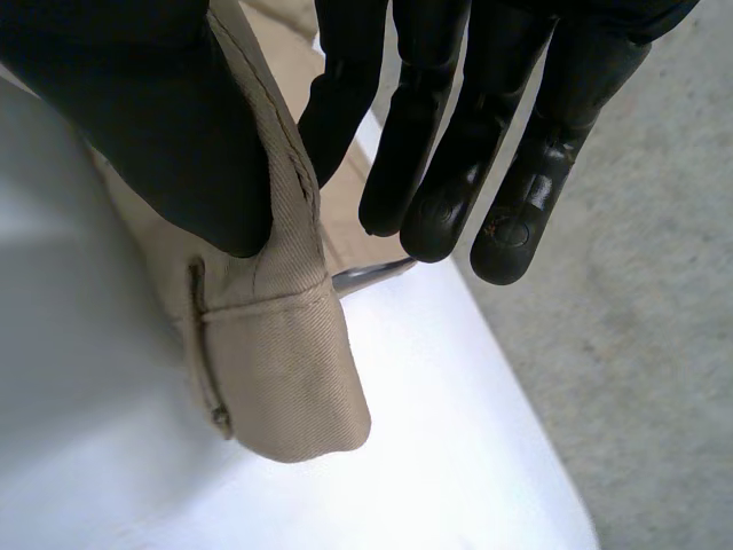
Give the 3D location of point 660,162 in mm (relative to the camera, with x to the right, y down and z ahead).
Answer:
(362, -133, 544)

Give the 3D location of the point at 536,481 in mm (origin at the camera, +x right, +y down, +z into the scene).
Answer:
(193, 233, 496)

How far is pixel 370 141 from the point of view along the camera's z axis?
58.1cm

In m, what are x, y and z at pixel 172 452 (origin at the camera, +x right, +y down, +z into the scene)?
(-0.070, 0.067, 0.165)

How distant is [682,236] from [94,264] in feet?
2.030

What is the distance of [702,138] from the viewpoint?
1.720 ft

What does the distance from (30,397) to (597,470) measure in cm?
68.6

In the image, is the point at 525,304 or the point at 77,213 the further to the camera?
the point at 525,304

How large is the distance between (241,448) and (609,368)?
0.559m

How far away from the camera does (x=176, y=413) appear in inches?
6.87

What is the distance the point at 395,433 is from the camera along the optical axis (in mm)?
296

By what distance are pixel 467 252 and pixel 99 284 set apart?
0.542 m

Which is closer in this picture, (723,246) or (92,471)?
(92,471)

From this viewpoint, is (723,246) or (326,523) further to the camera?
(723,246)

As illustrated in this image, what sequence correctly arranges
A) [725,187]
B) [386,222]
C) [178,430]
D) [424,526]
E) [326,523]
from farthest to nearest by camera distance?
[725,187]
[424,526]
[326,523]
[178,430]
[386,222]

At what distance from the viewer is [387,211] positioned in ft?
0.449

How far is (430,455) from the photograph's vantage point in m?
0.320

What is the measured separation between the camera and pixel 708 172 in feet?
1.727

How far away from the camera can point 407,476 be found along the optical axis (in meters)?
0.284

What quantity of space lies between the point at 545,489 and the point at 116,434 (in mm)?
501

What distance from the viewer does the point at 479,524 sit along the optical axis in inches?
13.11

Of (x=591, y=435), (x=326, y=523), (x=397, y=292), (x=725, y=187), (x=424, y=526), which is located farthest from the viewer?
(x=591, y=435)

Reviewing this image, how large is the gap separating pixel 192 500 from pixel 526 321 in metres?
0.553
